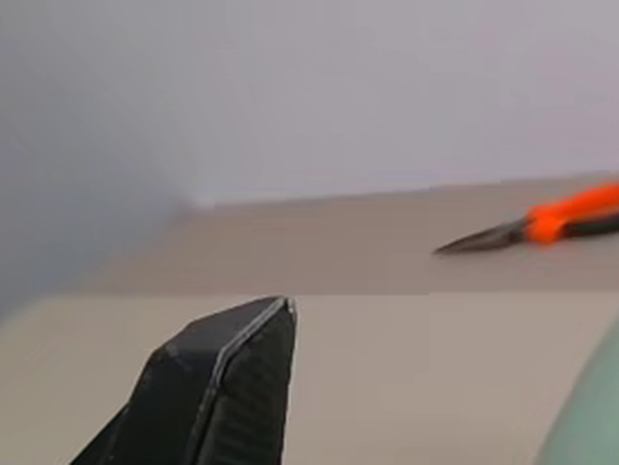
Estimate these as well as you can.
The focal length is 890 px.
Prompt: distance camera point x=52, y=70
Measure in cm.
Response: 96.5 cm.

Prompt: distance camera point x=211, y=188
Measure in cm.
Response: 92.3 cm.

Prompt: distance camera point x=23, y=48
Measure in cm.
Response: 97.1 cm.

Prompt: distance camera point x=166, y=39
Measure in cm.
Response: 86.7 cm.

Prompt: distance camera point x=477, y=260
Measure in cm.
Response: 61.6 cm.

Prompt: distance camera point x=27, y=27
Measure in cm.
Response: 95.7 cm.

